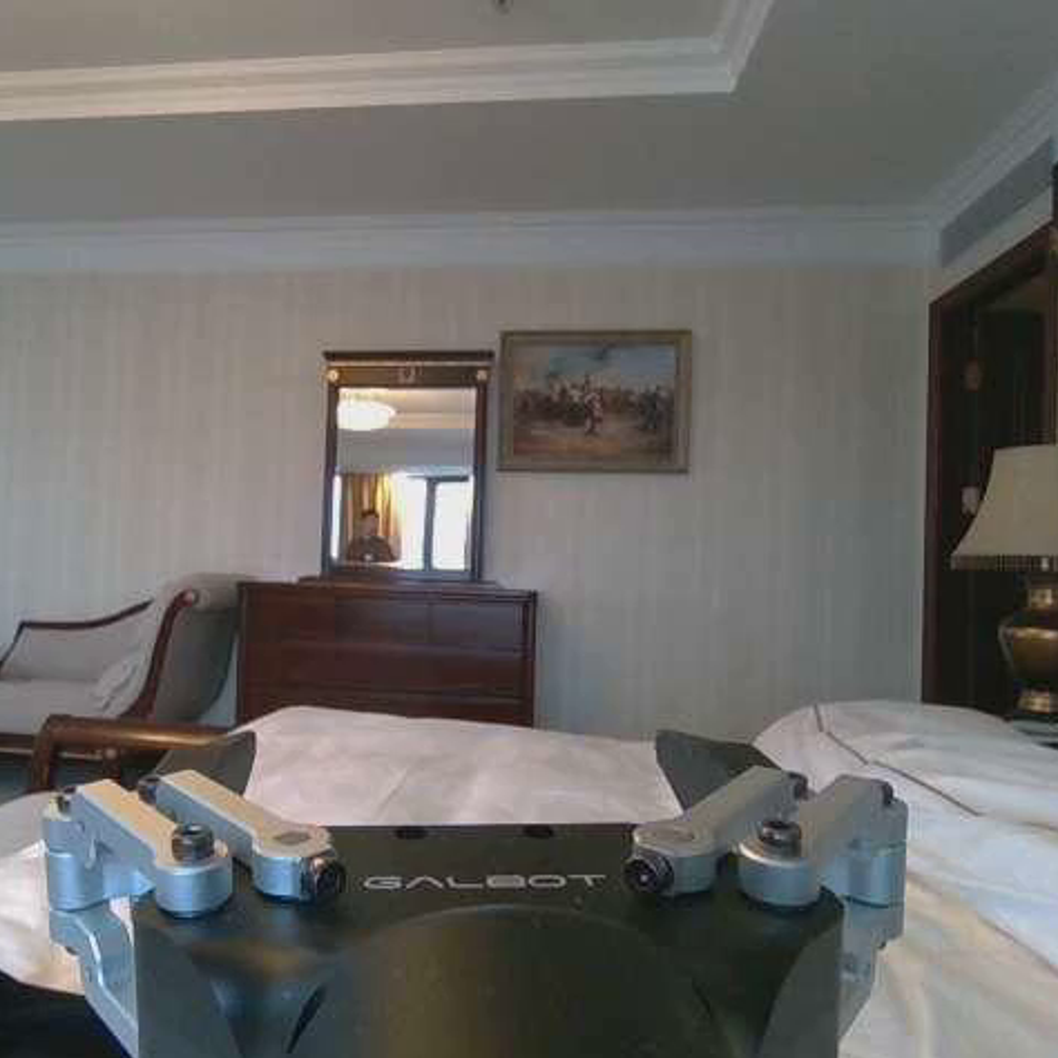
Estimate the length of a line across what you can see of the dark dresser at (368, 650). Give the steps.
True span ~ 107.8 cm
Endpoints: (240, 650), (532, 652)
Span in pixels = sqrt((532 - 240)**2 + (652 - 650)**2) = 292 px
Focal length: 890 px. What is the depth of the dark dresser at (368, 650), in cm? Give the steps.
Distance = focal length * true span / span in pixels = 890 * 107.8 / 292 = 328.6 cm
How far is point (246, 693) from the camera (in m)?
3.284
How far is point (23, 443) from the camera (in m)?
3.904
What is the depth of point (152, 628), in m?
3.105
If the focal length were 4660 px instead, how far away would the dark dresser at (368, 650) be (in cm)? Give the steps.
Distance = focal length * true span / span in pixels = 4660 * 107.8 / 292 = 1720.4 cm
